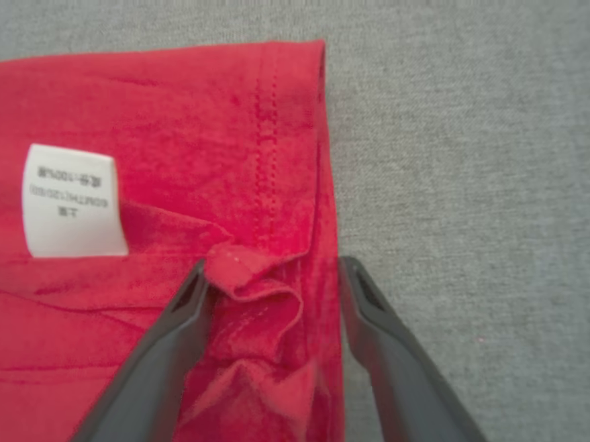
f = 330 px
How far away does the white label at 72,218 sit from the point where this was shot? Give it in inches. Around 3.6 inches.
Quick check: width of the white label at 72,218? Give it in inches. Just about 1.0 inches.
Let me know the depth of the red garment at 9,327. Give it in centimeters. Estimated at 10.5 centimeters.
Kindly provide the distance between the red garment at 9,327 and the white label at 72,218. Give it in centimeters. Somewhere around 4.7 centimeters.
